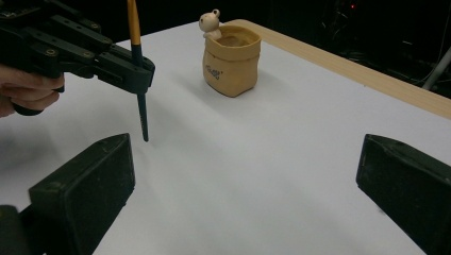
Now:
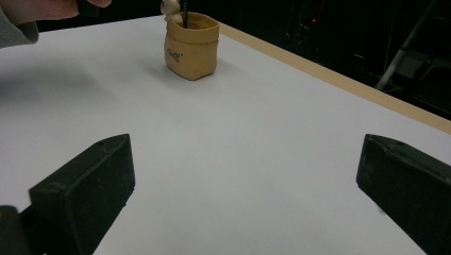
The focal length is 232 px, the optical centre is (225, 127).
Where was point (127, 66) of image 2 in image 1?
[166, 83]
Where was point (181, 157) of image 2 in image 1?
[227, 190]
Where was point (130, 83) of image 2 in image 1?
[170, 103]
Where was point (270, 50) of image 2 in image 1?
[311, 53]
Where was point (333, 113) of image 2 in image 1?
[392, 132]
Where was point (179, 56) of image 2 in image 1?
[218, 74]
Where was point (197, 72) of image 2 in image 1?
[237, 89]
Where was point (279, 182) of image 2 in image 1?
[336, 221]
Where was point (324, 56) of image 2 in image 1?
[365, 45]
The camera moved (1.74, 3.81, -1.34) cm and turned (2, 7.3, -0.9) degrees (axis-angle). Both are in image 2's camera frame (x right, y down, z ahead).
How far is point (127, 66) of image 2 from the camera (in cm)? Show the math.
In image 1: (166, 83)
Lens distortion: small
Corrected for the turn = (166, 83) rotated by (-2, -7.3, 0.9) degrees = (134, 89)
Shift in y = 89 - 66 = 23 px
Pixels from centre = 89 - 127 = -38 px
Depth = (focal length * move down - pixels from centre * move ahead) / shift = (232 * 3.81 - (-38) * (-1.34)) / 23 = (883.92 - 50.92) / 23 = 833 / 23 = 36.2 cm
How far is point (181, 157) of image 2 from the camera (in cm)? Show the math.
In image 1: (227, 190)
Lens distortion: small
Corrected for the turn = (227, 190) rotated by (-2, -7.3, 0.9) degrees = (196, 199)
Shift in y = 199 - 157 = 42 px
Pixels from centre = 199 - 127 = 72 px
Depth = (focal length * move down - pixels from centre * move ahead) / shift = (232 * 3.81 - 72 * (-1.34)) / 42 = (883.92 - (-96.48)) / 42 = 980.4 / 42 = 23.3 cm
